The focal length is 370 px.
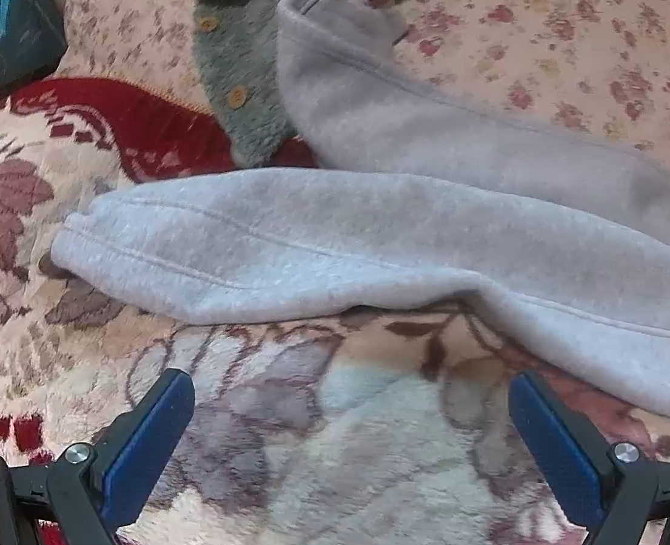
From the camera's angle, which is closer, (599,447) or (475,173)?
(599,447)

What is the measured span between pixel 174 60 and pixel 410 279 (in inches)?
17.55

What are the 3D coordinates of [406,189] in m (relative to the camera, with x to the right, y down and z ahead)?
(0.053, -0.062, 0.269)

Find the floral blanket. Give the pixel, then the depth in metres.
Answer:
[355, 522], 0.144 metres

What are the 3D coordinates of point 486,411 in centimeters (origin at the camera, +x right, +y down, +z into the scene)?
(8.3, 7.8, 18.5)

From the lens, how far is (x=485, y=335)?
0.749 feet

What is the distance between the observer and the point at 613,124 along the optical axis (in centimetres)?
31.4

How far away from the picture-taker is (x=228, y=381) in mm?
200

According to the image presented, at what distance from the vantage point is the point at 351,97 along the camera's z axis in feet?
1.02

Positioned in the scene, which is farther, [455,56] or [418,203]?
[455,56]

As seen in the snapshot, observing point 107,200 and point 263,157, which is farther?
point 263,157

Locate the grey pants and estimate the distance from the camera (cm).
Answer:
(355,249), 27.5 cm

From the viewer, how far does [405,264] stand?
26.7 cm

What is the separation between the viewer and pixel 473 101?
1.126 feet

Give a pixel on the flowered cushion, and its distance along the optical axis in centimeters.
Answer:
(597, 6), 27.5 centimeters

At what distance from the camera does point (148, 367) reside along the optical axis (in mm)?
209

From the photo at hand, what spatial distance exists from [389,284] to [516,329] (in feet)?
0.26

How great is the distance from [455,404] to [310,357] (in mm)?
87

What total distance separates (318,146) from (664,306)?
12.33 inches

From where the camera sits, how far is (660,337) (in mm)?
179
